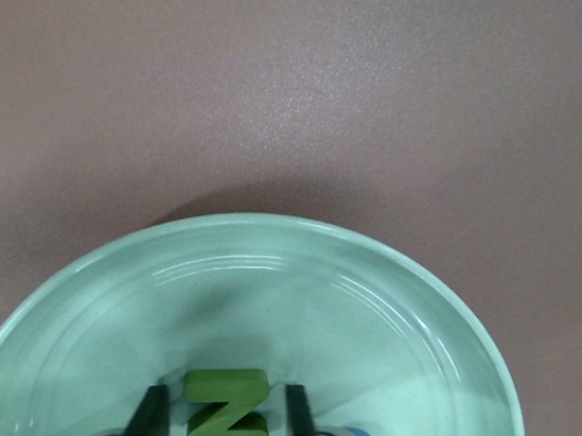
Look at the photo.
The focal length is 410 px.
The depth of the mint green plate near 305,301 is 150 millimetres.
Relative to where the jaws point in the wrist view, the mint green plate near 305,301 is 44 millimetres up.
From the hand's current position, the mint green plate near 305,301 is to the right.
